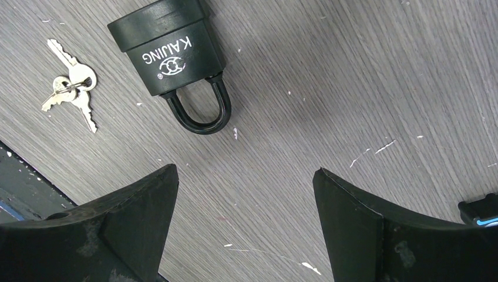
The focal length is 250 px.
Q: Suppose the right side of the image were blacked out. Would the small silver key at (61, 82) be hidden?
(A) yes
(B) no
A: (B) no
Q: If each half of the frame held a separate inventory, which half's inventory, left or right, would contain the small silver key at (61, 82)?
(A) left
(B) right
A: (A) left
